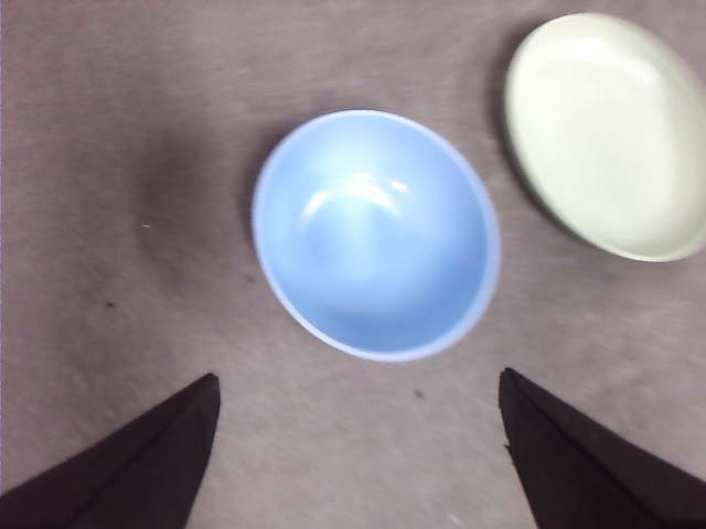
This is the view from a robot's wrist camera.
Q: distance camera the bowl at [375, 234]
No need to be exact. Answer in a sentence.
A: I'd say 31 cm.
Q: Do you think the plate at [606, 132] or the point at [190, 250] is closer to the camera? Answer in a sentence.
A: The point at [190, 250] is in front.
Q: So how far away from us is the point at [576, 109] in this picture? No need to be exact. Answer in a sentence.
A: The camera is 40 cm from the point at [576, 109].
